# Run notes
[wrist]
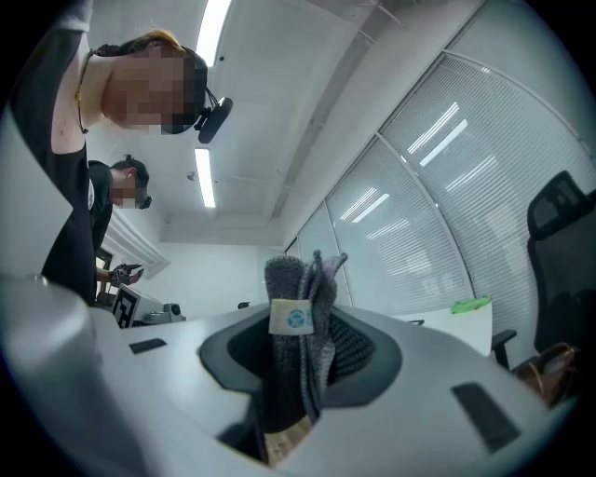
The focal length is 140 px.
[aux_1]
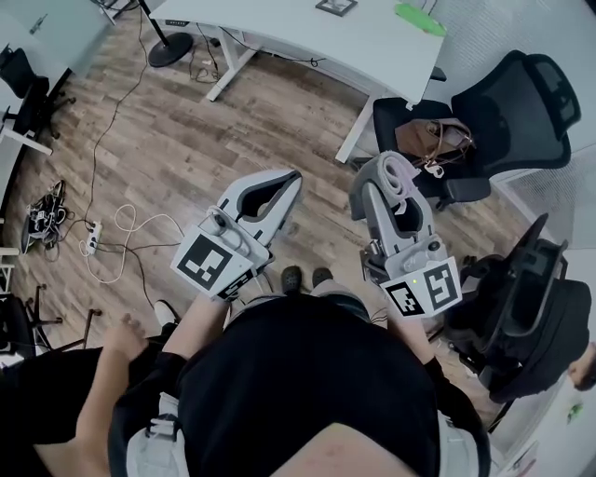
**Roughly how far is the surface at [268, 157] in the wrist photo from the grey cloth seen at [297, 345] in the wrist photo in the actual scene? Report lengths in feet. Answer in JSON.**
{"value_ft": 8.3}

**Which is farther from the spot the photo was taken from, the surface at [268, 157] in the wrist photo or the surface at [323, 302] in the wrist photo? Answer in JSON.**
{"value": "surface at [268, 157] in the wrist photo"}

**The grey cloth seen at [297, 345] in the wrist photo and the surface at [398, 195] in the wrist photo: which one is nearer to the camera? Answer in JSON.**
{"value": "grey cloth seen at [297, 345] in the wrist photo"}

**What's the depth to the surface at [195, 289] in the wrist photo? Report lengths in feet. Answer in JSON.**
{"value_ft": 7.1}

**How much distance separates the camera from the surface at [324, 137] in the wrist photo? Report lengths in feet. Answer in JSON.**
{"value_ft": 5.9}

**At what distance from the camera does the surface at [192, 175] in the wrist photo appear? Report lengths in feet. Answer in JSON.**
{"value_ft": 5.3}

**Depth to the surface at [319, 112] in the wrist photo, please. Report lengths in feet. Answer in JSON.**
{"value_ft": 5.4}

